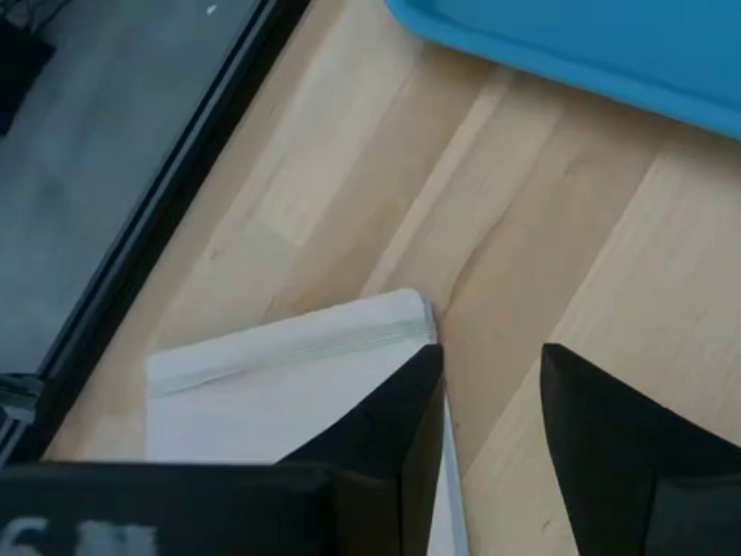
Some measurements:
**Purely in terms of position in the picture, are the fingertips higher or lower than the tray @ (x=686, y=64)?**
Lower

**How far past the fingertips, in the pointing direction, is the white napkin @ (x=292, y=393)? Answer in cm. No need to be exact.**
Approximately 12 centimetres

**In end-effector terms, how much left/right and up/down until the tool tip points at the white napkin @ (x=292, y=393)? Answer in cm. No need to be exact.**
Left: 9 centimetres, down: 8 centimetres

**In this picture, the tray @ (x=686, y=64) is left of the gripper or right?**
Right

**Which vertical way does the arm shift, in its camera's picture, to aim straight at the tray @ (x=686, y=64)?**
Up

